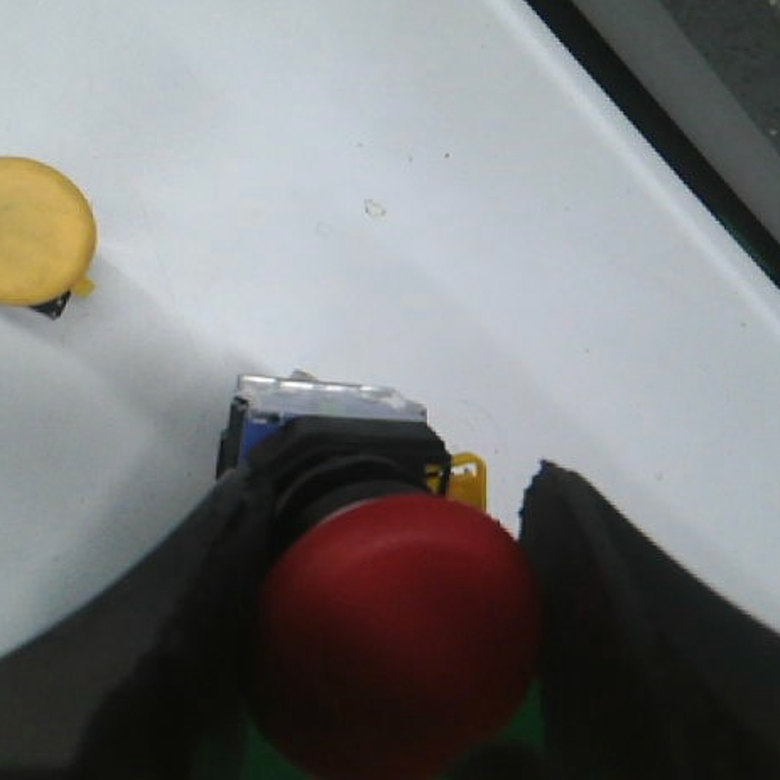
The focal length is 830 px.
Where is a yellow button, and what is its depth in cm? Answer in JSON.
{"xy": [12, 222], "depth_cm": 20.8}
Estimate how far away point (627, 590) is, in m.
0.089
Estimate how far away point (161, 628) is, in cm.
7.9
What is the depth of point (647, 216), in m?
0.378
